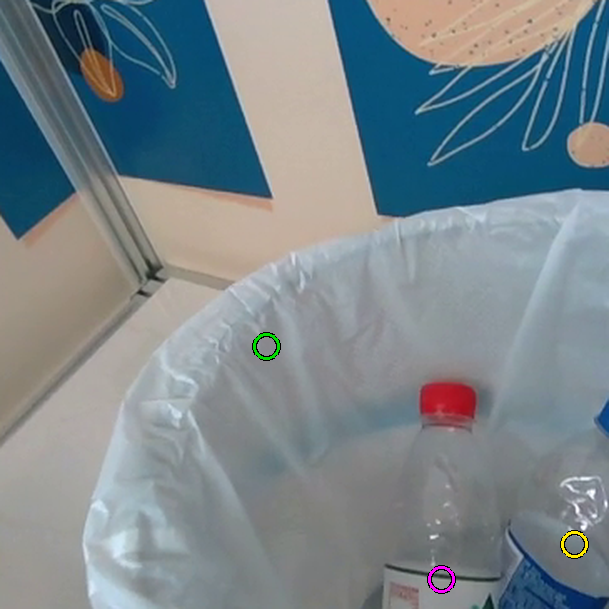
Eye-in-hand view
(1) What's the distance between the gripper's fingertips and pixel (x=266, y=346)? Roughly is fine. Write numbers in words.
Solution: two hundred twenty-five millimetres
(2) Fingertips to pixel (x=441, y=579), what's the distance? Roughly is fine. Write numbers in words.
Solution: two hundred sixty-two millimetres
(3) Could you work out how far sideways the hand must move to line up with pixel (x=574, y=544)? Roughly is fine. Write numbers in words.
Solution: right one hundred thirty-five millimetres
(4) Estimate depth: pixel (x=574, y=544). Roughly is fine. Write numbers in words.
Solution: three hundred twenty-two millimetres
